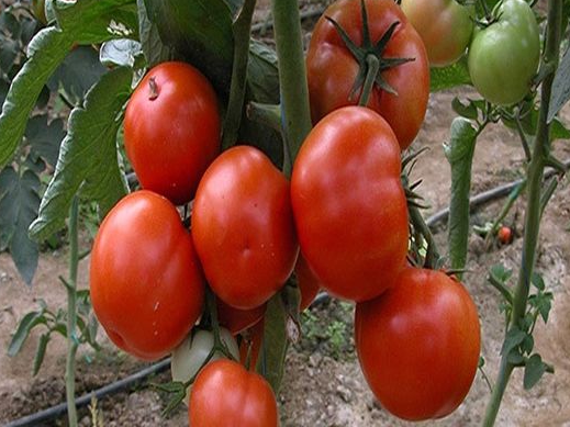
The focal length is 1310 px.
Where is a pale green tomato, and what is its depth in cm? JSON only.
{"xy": [198, 354], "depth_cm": 56.5}
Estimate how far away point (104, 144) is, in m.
0.63
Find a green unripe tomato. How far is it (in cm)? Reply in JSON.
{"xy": [505, 54], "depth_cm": 75.1}
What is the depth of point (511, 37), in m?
0.76
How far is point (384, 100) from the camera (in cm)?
56.4
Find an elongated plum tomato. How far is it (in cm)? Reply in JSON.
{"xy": [350, 203], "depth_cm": 52.8}
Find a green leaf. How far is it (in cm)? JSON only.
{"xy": [88, 155], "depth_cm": 61.9}
